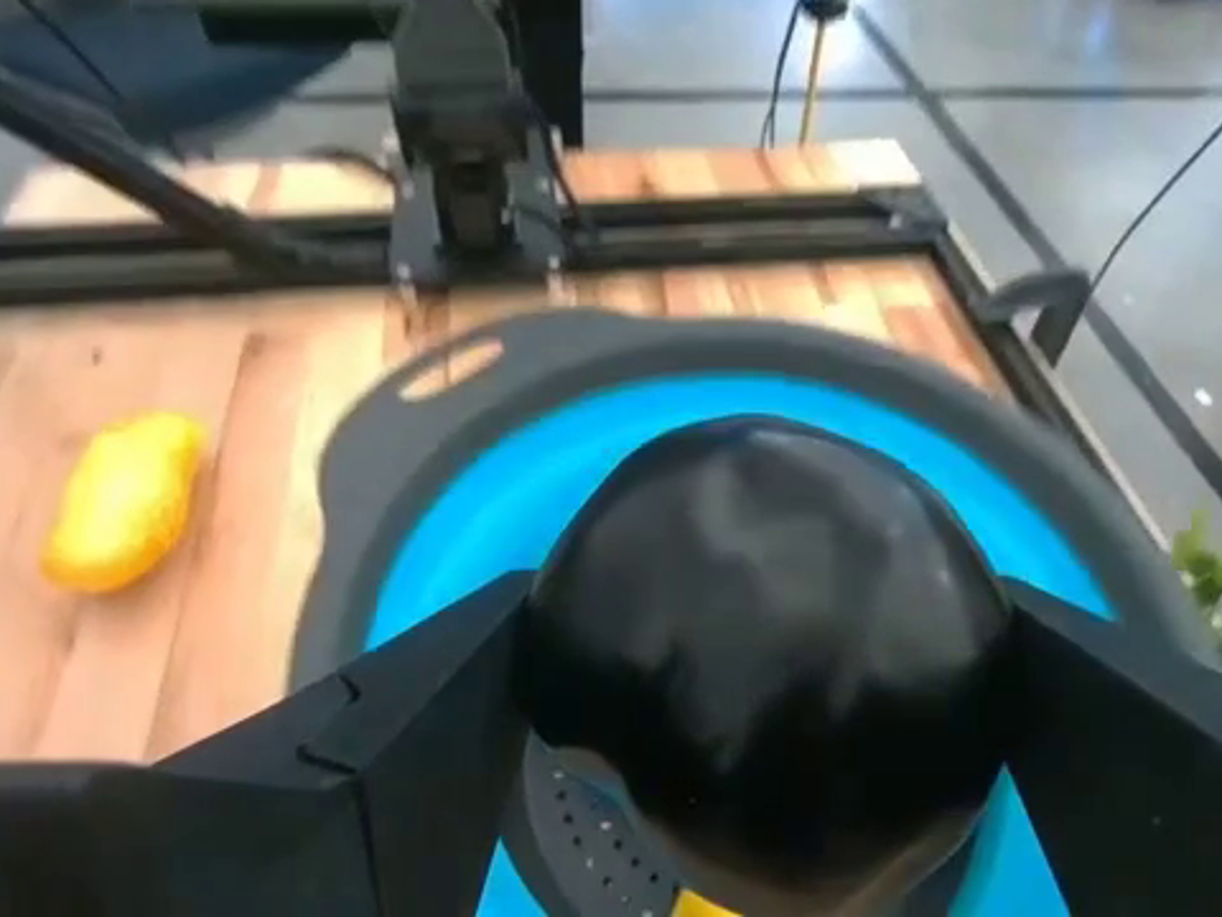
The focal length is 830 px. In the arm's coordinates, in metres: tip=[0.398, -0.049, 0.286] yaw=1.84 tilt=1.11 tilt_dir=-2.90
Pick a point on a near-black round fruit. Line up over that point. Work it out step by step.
Near-black round fruit: at (765, 635)
Going straight down, the gripper lands at: (774, 604)
Offset right in the image ≈ -0.005 m
Offset up in the image ≈ -0.018 m
Image right, in the arm's axes = (cos(yaw), sin(yaw)) = (cos(1.84), sin(1.84)) = (-0.266, 0.964)
Image up, in the arm's axes = (-sin(yaw), cos(yaw)) = (-0.964, -0.266)
Move = offset right · image right + offset up · image up = -0.005 · (-0.266, 0.964) + (-0.018) · (-0.964, -0.266) = (0.019, 0.000) m
New position = tip + move = (0.398, -0.049) + (0.019, 0.000) = (0.417, -0.049) m
Length of the move = √(0.019² + 0.000²) = 0.019 m
Lined up before moving (within 0.02 m)? 0.019 < 0.02, so yes
